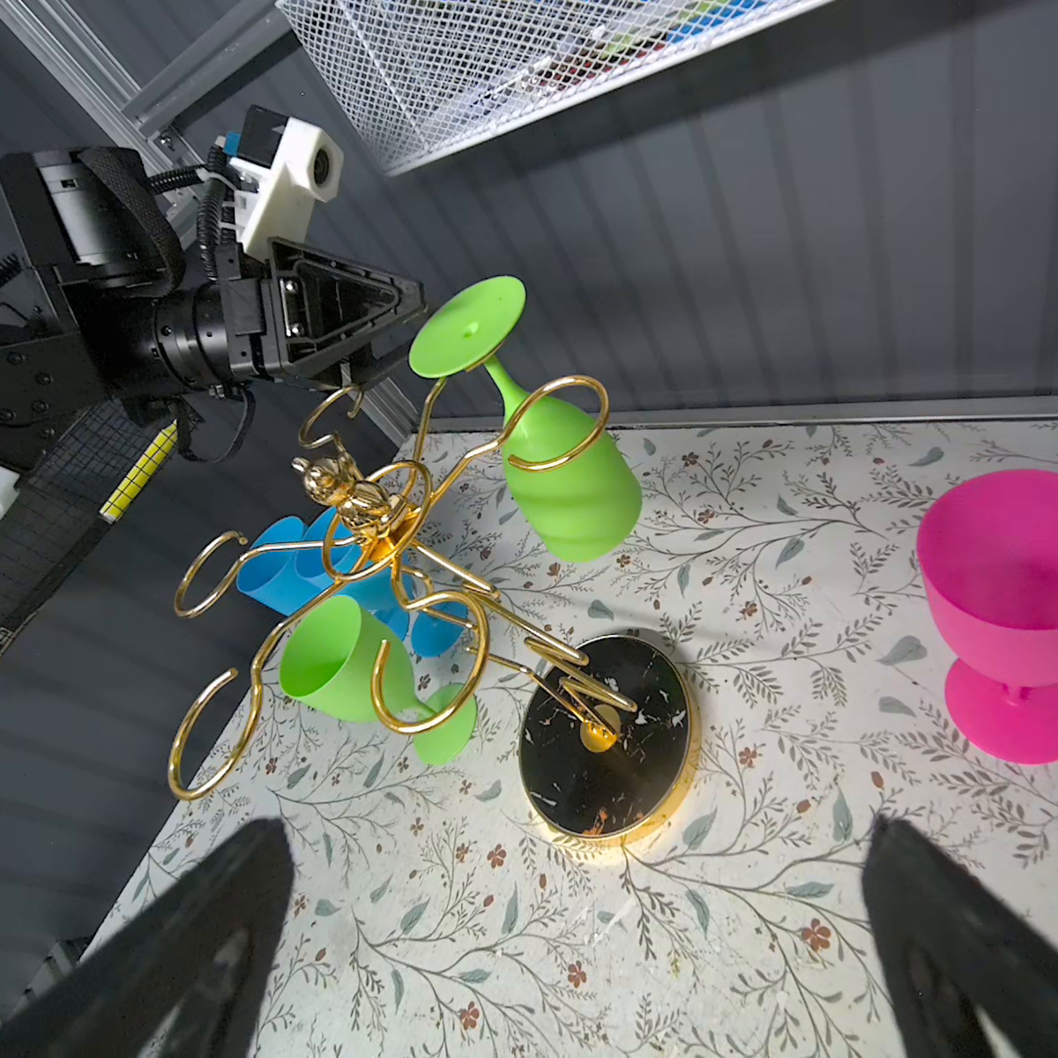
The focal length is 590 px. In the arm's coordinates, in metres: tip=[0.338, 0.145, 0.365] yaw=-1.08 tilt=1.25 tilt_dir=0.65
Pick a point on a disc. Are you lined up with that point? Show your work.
Disc: pixel (606, 795)
Going straight down, the gripper lands at: (849, 1028)
Error right in the picture ≈ -0.133 m
Error up in the picture ≈ 0.132 m
Picture right, in the arm's axes = (cos(yaw), sin(yaw)) = (cos(-1.08), sin(-1.08)) = (0.471, -0.882)
Picture up, in the arm's axes = (-sin(yaw), cos(yaw)) = (0.882, 0.471)
Move = error right * picture right + error up * picture up = -0.133 * (0.471, -0.882) + 0.132 * (0.882, 0.471) = (0.054, 0.179) m
New position = tip + move = (0.338, 0.145) + (0.054, 0.179) = (0.392, 0.324) m
Distance to move = sqrt(0.054^2 + 0.179^2) = 0.187 m
Lined up (within 0.02 m)? 0.187 >= 0.02, so no
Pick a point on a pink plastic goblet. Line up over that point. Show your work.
Pink plastic goblet: pixel (1029, 545)
Going straight down, the gripper lands at: (849, 1028)
Error right in the picture ≈ 0.159 m
Error up in the picture ≈ 0.171 m
Picture right, in the arm's axes = (cos(yaw), sin(yaw)) = (cos(-1.08), sin(-1.08)) = (0.471, -0.882)
Picture up, in the arm's axes = (-sin(yaw), cos(yaw)) = (0.882, 0.471)
Move = error right * picture right + error up * picture up = 0.159 * (0.471, -0.882) + 0.171 * (0.882, 0.471) = (0.226, -0.060) m
New position = tip + move = (0.338, 0.145) + (0.226, -0.060) = (0.564, 0.085) m
Distance to move = sqrt(0.226^2 + (-0.060)^2) = 0.234 m
Lined up to begin with (within 0.02 m)? 0.234 >= 0.02, so no
